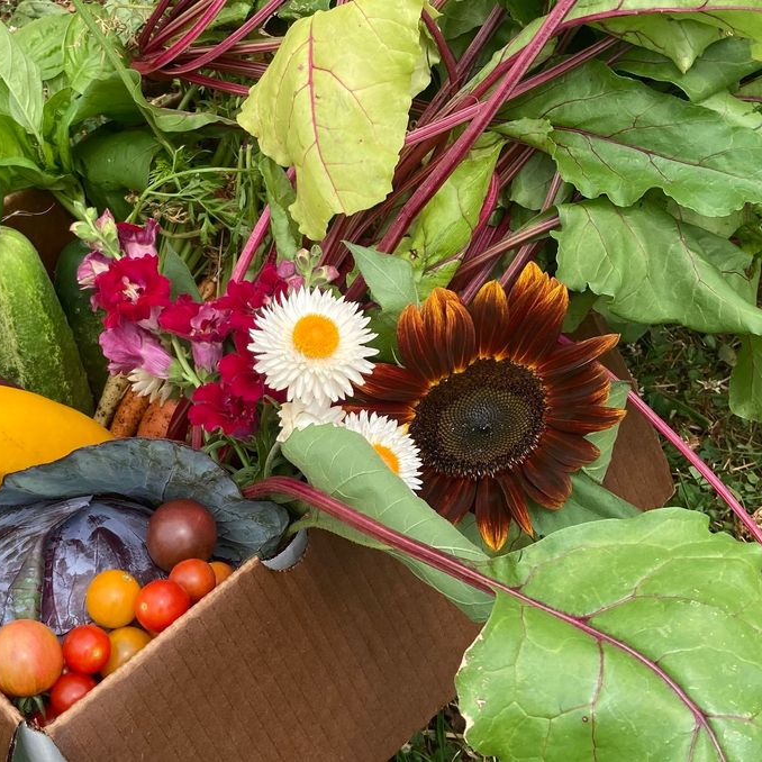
Operator: How far is the leafy green at (646, 144) from the sunflower at (493, 400)?
Robot: 0.171 meters
Operator: Camera distance of the leafy green at (646, 144)?
Robot: 0.829 meters
Operator: Camera-to-sunflower range?
Robot: 0.778 meters
Operator: So how far away from us is point (588, 505) in this picture?
Robot: 0.830 meters
Operator: Tell me the distance from the viewpoint to point (257, 642).
Robot: 0.775 meters
Operator: What's the camera depth reading for point (342, 628)?
Robot: 0.814 meters
Operator: So how far is point (257, 642) from point (342, 628)?
Robot: 0.059 meters
